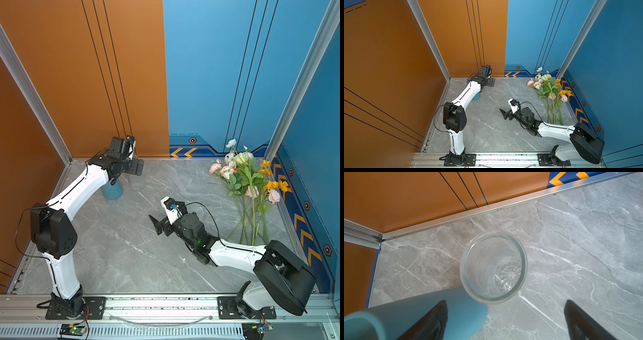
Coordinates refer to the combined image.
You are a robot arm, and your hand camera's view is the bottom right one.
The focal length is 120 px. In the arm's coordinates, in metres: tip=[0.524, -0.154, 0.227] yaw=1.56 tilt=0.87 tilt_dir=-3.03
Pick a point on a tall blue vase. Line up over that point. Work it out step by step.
Tall blue vase: pixel (413, 315)
Spot straight below the gripper: (517, 297)
Gap right in the picture ≈ -0.095 m
Gap up in the picture ≈ -0.009 m
Picture right, in the arm's axes = (cos(yaw), sin(yaw)) = (cos(1.56), sin(1.56)) = (0.011, 1.000)
Picture up, in the arm's axes = (-sin(yaw), cos(yaw)) = (-1.000, 0.011)
Move = gap right · picture right + gap up · picture up = -0.095 · (0.011, 1.000) + (-0.009) · (-1.000, 0.011) = (0.008, -0.095) m
New position = tip + move = (0.524, -0.154) + (0.008, -0.095) = (0.532, -0.249) m
Length of the move = √(0.008² + (-0.095)²) = 0.095 m
Lined up before moving (within 0.02 m)? 0.095 ≥ 0.02, so no
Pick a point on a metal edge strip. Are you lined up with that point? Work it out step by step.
Metal edge strip: pixel (468, 215)
Spot straight below the gripper: (517, 297)
Gap right in the picture ≈ -0.147 m
Gap up in the picture ≈ 0.227 m
Picture right, in the arm's axes = (cos(yaw), sin(yaw)) = (cos(1.56), sin(1.56)) = (0.011, 1.000)
Picture up, in the arm's axes = (-sin(yaw), cos(yaw)) = (-1.000, 0.011)
Move = gap right · picture right + gap up · picture up = -0.147 · (0.011, 1.000) + 0.227 · (-1.000, 0.011) = (-0.229, -0.145) m
New position = tip + move = (0.524, -0.154) + (-0.229, -0.145) = (0.295, -0.299) m
Length of the move = √((-0.229)² + (-0.145)²) = 0.271 m
Lined up (within 0.02 m)? 0.271 ≥ 0.02, so no
